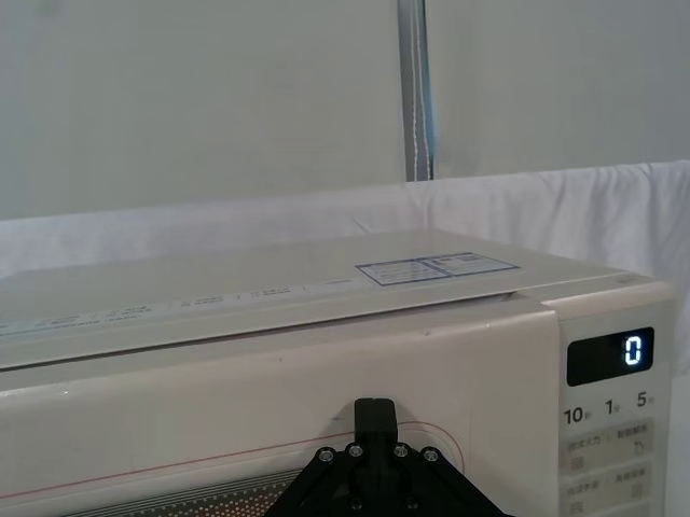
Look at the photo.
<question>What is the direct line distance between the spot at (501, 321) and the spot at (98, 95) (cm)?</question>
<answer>Around 71.6cm</answer>
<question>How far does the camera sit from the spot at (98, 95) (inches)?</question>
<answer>Around 26.0in</answer>
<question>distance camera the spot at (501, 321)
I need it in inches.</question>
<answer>Around 7.4in</answer>
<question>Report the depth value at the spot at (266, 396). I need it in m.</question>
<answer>Around 0.166m</answer>
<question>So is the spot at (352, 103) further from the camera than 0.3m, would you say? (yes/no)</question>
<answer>Yes</answer>
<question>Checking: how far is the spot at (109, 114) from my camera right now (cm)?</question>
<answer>Around 66.7cm</answer>
